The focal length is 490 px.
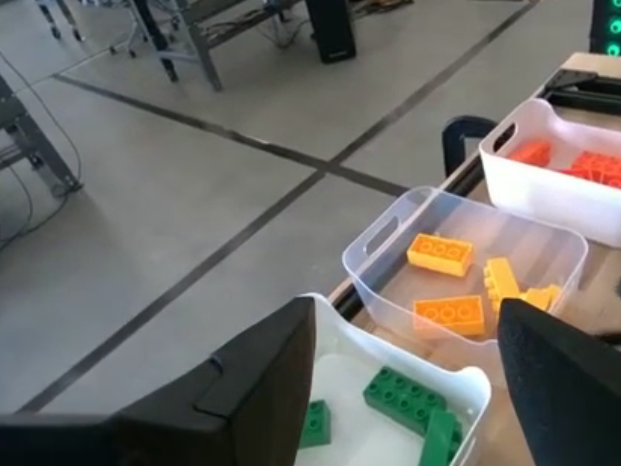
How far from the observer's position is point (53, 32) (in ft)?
16.65

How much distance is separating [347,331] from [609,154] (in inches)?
15.51

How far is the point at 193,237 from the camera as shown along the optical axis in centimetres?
226.6

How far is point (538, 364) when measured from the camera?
8.2cm

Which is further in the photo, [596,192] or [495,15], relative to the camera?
[495,15]

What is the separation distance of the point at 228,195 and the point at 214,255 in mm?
445

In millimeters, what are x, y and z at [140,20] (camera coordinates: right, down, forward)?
(-1181, -1498, 3609)

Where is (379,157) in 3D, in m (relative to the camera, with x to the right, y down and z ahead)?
(0.337, -0.366, 2.358)

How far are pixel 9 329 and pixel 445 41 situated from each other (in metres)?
2.93

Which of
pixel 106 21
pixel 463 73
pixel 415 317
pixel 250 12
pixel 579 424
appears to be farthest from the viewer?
pixel 106 21

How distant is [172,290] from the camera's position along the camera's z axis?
2.03 metres

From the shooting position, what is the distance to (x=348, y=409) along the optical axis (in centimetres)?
43.7

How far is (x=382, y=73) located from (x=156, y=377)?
7.481 ft

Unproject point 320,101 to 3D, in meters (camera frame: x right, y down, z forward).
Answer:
(0.067, -0.800, 3.004)

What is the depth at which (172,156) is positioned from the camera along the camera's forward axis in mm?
2934

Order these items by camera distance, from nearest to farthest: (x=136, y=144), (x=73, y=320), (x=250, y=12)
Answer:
1. (x=73, y=320)
2. (x=136, y=144)
3. (x=250, y=12)

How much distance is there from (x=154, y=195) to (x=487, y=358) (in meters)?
2.47

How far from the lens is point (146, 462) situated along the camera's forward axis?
41 mm

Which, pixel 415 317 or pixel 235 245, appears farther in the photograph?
pixel 235 245

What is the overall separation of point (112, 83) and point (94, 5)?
1.70 metres

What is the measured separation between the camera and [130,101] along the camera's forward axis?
12.475 feet

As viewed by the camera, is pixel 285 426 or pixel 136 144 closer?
pixel 285 426

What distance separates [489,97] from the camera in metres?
2.52
